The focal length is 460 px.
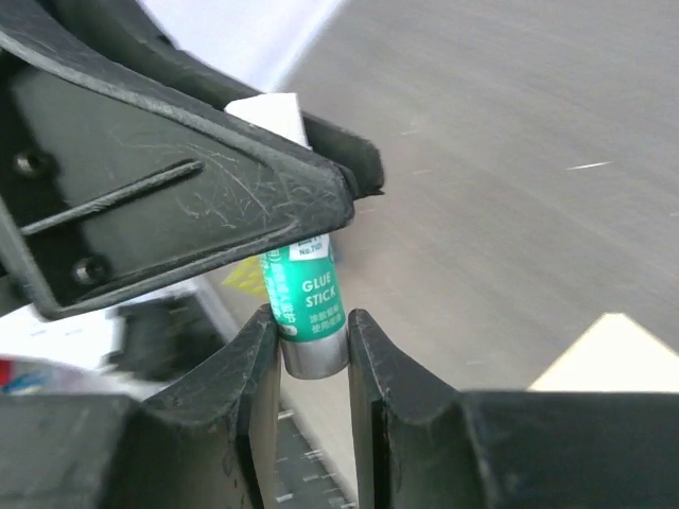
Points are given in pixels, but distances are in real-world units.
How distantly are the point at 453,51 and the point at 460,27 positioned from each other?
32 mm

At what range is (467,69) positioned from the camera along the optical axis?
508 mm

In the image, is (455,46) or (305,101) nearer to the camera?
(455,46)

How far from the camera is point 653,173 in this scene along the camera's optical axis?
384 millimetres

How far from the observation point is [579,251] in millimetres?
395

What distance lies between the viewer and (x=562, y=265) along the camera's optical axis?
1.307 feet

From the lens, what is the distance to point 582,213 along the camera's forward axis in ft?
1.320

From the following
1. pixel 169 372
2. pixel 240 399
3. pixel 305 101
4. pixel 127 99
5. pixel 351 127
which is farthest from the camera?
pixel 305 101

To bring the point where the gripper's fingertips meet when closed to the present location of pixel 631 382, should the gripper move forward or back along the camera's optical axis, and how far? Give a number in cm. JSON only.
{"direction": "forward", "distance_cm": 19.9}

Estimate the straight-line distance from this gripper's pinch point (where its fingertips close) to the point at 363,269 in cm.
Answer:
35.2

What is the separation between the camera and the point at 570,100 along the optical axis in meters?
0.438

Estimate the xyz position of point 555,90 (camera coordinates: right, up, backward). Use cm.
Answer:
(20.8, 15.8, -44.9)

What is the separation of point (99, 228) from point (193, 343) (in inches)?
16.75

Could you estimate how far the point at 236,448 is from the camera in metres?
0.065

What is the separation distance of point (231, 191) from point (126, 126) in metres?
0.028

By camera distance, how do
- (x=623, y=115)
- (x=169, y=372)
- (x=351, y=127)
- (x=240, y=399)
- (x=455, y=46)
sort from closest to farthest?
(x=240, y=399) → (x=623, y=115) → (x=169, y=372) → (x=455, y=46) → (x=351, y=127)

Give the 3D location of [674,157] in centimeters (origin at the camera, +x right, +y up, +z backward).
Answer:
(27.3, 7.9, -38.0)

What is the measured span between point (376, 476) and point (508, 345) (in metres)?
0.359

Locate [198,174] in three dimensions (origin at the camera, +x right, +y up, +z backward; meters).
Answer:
(-0.031, 0.018, -0.101)

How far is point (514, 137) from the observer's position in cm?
45.6

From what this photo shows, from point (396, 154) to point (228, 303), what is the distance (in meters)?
0.280

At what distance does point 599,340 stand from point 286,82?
515mm

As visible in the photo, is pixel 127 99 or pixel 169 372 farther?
pixel 169 372

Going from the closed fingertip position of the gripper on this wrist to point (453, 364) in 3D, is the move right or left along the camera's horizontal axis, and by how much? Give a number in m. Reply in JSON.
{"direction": "right", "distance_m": 0.111}

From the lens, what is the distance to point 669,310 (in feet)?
1.149

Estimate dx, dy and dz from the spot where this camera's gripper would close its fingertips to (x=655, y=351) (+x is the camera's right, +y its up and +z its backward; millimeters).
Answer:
(244, -53, -198)
